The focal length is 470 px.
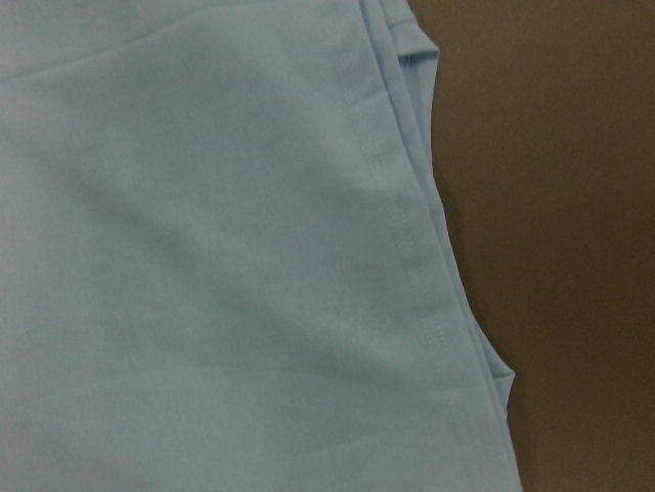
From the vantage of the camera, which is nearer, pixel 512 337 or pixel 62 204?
pixel 512 337

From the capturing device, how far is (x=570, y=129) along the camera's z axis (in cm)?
22.4

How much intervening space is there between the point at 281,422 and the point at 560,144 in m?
0.19

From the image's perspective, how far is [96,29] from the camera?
24.9 centimetres

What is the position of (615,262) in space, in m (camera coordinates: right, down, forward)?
(0.133, 0.009, 0.220)

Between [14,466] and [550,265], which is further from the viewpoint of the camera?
[14,466]

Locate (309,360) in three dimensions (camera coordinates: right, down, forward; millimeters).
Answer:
(-9, 57, 232)

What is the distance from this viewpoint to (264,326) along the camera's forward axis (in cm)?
23.4

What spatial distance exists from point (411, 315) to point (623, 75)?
0.15 m

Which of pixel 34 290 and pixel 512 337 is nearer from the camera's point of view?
pixel 512 337

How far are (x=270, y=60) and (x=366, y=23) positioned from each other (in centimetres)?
5.1

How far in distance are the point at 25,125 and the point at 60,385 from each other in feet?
0.46

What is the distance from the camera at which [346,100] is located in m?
0.23

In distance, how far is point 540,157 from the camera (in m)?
0.23

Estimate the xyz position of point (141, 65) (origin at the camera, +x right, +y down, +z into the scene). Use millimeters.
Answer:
(-97, -93, 245)

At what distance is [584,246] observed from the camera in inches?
8.72

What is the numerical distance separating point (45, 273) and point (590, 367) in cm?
27.6

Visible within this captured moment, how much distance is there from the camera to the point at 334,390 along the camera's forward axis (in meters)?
0.23

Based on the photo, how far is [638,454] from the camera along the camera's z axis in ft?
0.71

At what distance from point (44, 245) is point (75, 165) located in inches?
1.78

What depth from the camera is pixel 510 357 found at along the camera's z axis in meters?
0.22
